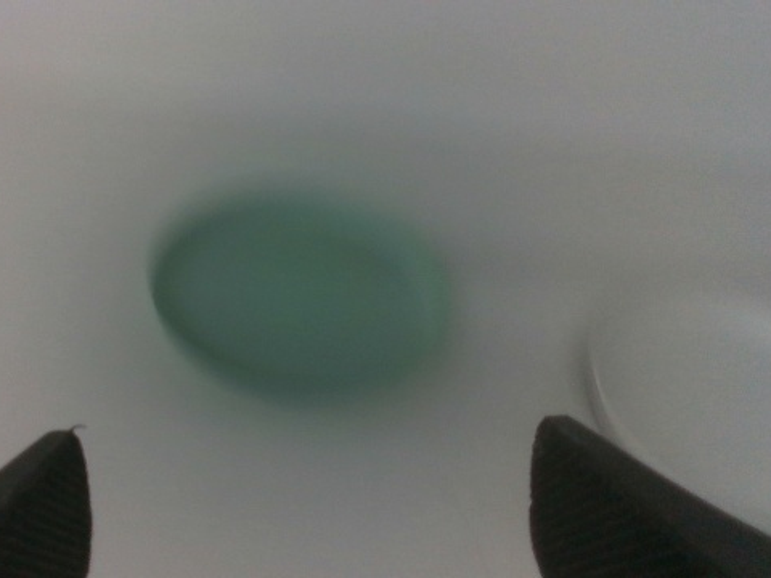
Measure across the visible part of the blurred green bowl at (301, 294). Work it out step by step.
Actual size ≈ 20.5 cm
Edges: (153, 296), (448, 296)
Size in pixels = 448 - 153 = 295 px
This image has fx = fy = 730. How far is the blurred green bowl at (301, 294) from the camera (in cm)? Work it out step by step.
Distance = focal length × actual size / size in pixels = 730 × 20.5 / 295 = 50.7 cm
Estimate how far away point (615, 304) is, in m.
0.531
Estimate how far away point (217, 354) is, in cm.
45.0
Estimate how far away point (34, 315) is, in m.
0.458
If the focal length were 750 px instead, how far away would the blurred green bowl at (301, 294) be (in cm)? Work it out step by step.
Distance = focal length × actual size / size in pixels = 750 × 20.5 / 295 = 52.1 cm
